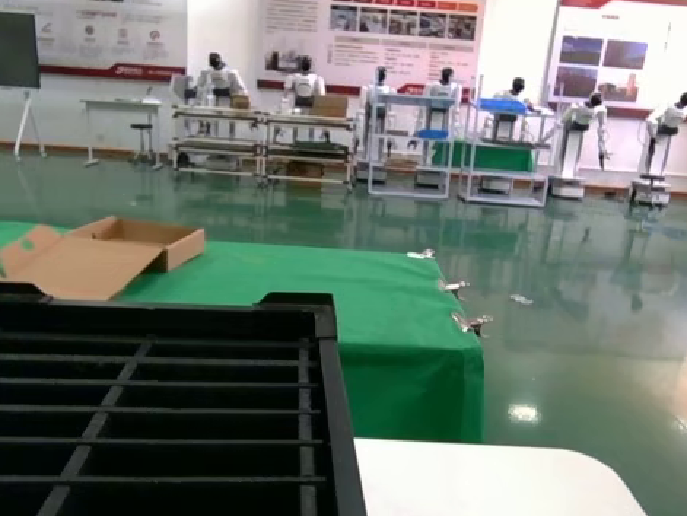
What distance is the spot at pixel (447, 318) from the camera at? Reply in plain English.
104.8 cm or so.

Which one is deeper in the image, the spot at pixel (113, 306) or the spot at pixel (8, 252)? Reply in plain English.
I'd go with the spot at pixel (8, 252).

What is the distance between the camera and the spot at pixel (379, 276)? Reply in plain English.
It's about 126.9 cm away.

From this vantage point, how far off is the spot at pixel (196, 483)? Reply in plain English.
Estimated at 32.0 cm.

distance camera the spot at pixel (51, 362)
Reply in plain English.
It's roughly 45.9 cm from the lens.

Compute the depth of the spot at pixel (219, 255) in camera coordinates. Reply in plain English.
That's 133.6 cm.

Compute the norm of the vector from the spot at pixel (51, 362) to the spot at pixel (196, 483). Reply in plain English.
It's about 21.1 cm.

